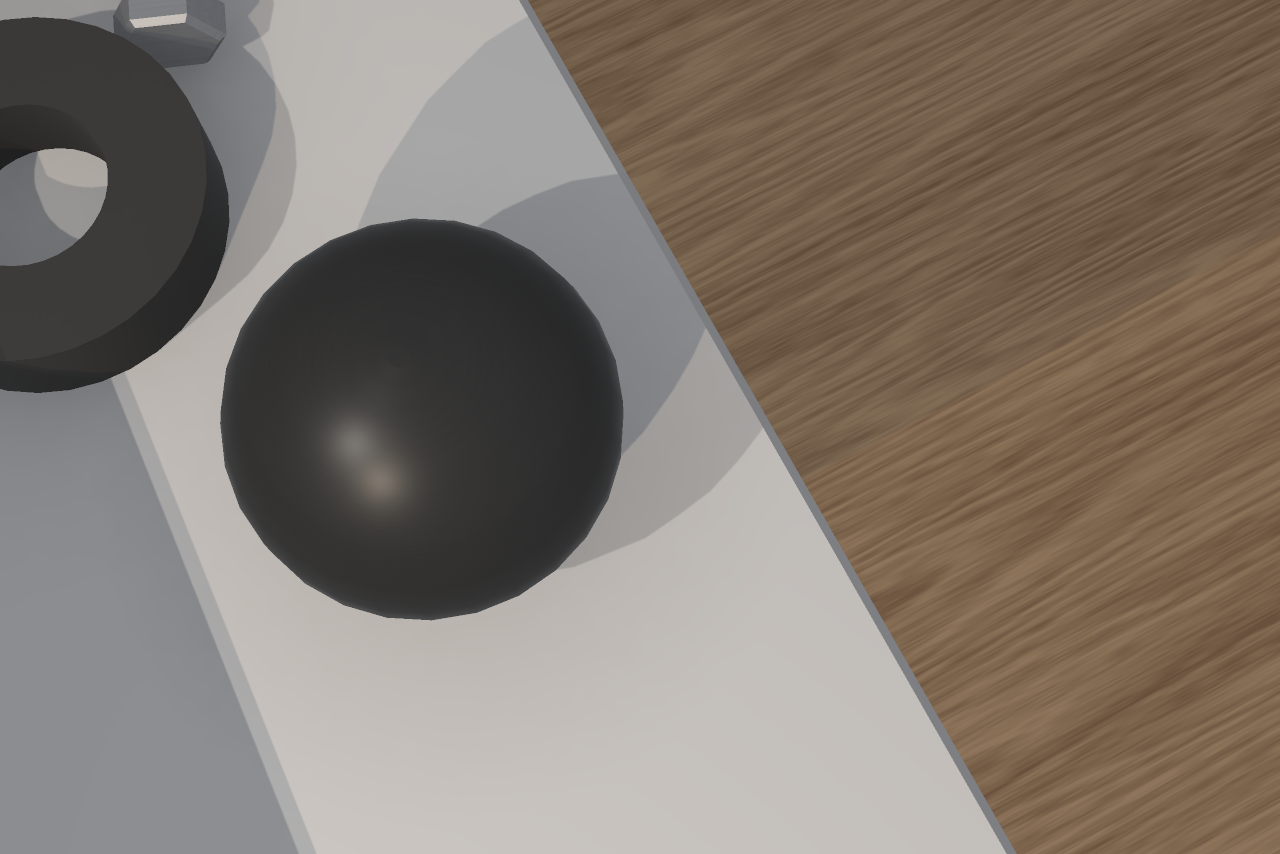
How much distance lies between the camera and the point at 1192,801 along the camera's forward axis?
1215 millimetres

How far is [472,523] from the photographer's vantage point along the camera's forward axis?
0.273m

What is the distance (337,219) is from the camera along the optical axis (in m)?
0.346

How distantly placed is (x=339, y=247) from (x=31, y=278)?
0.236ft

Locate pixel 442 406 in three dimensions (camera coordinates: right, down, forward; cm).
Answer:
(-2.9, -0.3, 26.7)

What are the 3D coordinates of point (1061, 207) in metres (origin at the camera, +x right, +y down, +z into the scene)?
(0.314, -0.164, 1.336)

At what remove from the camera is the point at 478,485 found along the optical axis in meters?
0.270

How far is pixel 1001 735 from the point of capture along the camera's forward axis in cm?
122.7

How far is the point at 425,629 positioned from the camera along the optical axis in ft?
1.062

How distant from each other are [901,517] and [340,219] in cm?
96.1

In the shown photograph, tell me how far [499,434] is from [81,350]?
0.095 m

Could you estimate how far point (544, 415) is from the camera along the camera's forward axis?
27.4 centimetres

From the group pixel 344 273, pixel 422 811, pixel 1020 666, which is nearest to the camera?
pixel 344 273

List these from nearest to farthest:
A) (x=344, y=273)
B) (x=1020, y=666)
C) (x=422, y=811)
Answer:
(x=344, y=273) < (x=422, y=811) < (x=1020, y=666)

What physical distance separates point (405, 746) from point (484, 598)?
0.046 m

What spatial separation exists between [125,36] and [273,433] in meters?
0.110

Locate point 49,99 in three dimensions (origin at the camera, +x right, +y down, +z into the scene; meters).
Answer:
(-0.109, -0.061, 0.332)

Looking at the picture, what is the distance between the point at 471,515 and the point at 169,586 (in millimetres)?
82

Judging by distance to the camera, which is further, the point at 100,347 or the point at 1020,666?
the point at 1020,666

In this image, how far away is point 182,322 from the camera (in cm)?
33.8

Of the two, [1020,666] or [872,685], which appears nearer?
[872,685]

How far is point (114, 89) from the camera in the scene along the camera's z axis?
0.332 meters
